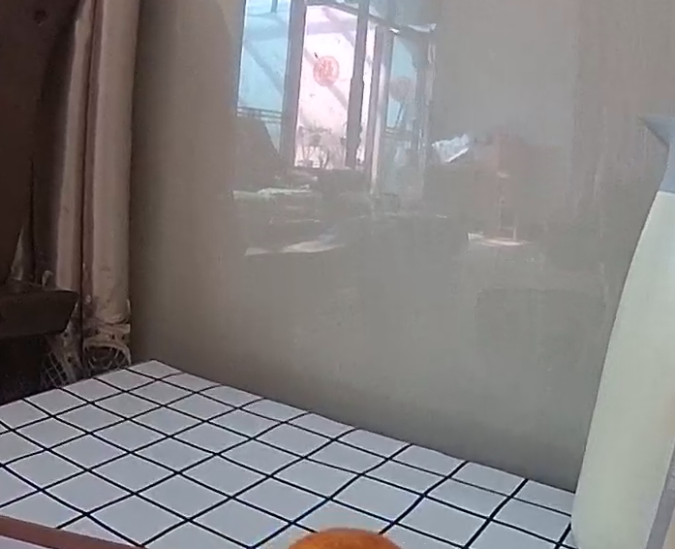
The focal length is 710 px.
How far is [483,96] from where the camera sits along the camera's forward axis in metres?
0.526

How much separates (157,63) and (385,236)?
310 millimetres

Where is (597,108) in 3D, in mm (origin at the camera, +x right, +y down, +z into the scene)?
(179, -122, 480)

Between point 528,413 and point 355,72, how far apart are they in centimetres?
30.3

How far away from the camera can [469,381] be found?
54.7 centimetres

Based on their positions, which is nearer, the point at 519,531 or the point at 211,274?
the point at 519,531

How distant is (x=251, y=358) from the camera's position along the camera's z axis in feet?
2.172

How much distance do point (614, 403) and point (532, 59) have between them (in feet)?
0.865

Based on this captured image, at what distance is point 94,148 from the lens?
0.685 m

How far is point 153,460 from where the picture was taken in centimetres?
47.3

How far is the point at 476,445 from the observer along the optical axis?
54.4cm

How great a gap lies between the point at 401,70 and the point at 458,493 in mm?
324

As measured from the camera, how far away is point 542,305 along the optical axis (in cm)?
51.1

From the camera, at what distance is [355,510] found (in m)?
0.428

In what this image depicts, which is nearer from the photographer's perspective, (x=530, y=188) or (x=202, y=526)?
(x=202, y=526)

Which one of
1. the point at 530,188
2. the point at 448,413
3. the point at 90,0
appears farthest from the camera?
the point at 90,0

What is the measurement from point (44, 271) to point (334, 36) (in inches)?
14.73

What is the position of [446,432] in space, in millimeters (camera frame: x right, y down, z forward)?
(86, 123, 558)

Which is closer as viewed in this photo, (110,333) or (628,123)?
(628,123)

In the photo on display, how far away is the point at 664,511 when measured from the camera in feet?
1.083

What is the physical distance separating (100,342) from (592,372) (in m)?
0.478

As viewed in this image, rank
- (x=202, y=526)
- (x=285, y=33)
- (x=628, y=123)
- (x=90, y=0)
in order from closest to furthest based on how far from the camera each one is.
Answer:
(x=202, y=526), (x=628, y=123), (x=285, y=33), (x=90, y=0)

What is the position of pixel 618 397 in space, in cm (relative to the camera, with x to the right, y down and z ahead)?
(15.1, 6.2, 36.6)
